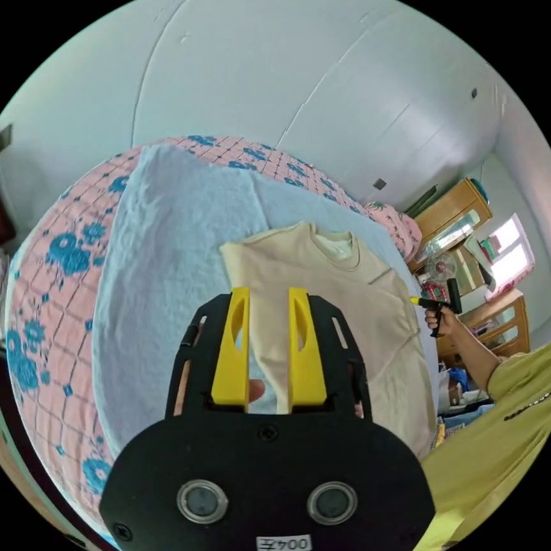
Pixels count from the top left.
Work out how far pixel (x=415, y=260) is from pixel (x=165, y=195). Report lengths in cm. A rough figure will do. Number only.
322
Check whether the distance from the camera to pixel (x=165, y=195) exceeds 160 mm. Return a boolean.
true
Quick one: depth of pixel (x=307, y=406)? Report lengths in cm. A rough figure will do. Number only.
6
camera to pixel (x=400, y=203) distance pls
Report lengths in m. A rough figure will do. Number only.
1.93
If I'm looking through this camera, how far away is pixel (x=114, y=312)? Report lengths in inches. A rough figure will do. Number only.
6
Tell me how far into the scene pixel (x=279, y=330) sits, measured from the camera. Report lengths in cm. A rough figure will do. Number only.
27
